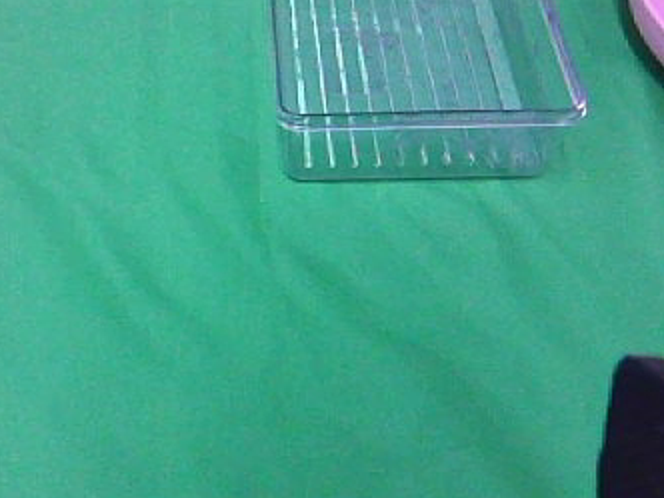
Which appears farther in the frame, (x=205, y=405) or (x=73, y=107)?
(x=73, y=107)

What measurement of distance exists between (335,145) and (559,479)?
170 mm

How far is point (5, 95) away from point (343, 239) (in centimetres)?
18.7

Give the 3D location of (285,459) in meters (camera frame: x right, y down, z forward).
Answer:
(-0.018, 0.079, 0.383)

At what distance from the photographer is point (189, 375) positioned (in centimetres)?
39.9

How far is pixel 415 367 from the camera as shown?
1.351ft

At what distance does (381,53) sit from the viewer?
517 mm

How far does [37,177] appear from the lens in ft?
1.477

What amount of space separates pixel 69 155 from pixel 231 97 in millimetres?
87

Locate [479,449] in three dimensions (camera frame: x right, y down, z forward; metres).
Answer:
(0.055, 0.075, 0.394)

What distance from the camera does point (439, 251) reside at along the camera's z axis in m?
0.447

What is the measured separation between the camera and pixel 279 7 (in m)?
0.530

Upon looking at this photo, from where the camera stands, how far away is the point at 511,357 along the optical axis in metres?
0.419

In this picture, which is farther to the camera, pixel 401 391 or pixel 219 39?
pixel 219 39

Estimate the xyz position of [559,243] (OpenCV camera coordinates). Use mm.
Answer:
(99, -3, 455)

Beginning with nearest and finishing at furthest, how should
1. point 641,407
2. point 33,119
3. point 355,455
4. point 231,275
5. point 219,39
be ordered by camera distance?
point 641,407, point 355,455, point 231,275, point 33,119, point 219,39

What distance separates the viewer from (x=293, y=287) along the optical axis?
42.8 cm

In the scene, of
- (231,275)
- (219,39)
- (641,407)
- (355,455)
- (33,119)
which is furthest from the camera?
(219,39)

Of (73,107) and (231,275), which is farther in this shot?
(73,107)

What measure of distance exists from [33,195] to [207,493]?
163mm

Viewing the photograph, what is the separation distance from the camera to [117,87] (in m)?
0.489

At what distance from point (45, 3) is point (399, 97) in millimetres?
200
